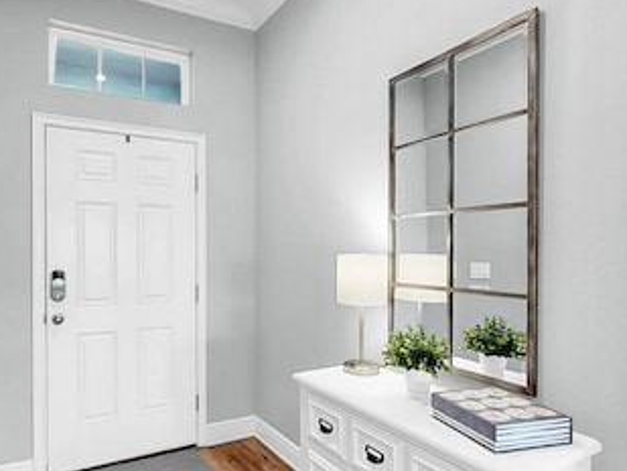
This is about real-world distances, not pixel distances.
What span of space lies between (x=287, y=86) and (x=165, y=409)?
2134 millimetres

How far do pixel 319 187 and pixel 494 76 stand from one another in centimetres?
109

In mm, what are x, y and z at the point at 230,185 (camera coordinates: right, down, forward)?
(-587, -328, 3070)

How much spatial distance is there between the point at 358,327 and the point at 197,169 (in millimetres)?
1448

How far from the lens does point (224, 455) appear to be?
9.08 ft

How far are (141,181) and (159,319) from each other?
86 centimetres

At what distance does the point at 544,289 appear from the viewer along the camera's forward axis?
5.00 feet

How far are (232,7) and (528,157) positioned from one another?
7.44ft

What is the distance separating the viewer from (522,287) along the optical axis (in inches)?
62.2

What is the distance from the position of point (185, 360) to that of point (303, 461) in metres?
1.30

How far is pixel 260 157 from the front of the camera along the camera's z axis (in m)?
3.12

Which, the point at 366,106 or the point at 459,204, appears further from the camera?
the point at 366,106

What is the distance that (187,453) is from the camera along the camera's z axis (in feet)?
9.04

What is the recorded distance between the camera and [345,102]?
2.41 meters

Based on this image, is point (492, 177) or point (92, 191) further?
point (92, 191)

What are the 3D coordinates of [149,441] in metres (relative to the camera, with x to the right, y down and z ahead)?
(-1.03, 1.27, 2.70)

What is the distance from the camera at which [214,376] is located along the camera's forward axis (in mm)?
2958

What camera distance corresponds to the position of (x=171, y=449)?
2.78m

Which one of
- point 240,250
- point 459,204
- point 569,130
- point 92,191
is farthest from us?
point 240,250

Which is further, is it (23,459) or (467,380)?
(23,459)

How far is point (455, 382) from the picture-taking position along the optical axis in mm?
1775

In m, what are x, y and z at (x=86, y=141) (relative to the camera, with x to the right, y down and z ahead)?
(-1.33, -0.55, 2.55)

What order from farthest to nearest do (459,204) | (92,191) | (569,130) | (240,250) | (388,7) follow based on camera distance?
(240,250)
(92,191)
(388,7)
(459,204)
(569,130)
